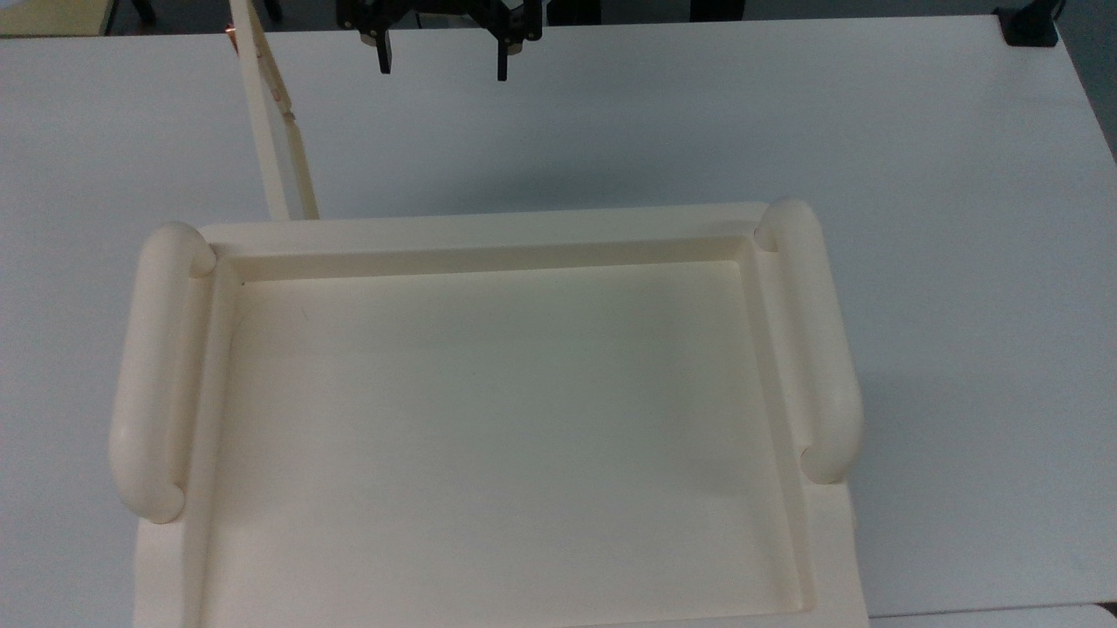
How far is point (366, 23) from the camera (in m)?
0.59
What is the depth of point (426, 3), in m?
0.57
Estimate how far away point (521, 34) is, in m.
0.60
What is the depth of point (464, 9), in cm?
56.6
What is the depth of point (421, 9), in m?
0.57
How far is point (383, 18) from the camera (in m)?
0.58
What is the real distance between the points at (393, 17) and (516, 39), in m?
0.09
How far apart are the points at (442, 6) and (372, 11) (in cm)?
5.8
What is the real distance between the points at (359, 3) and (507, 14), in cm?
11.2
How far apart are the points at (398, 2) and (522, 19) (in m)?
0.09
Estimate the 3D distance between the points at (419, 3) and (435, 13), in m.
0.01
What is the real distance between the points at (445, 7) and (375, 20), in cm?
5.4
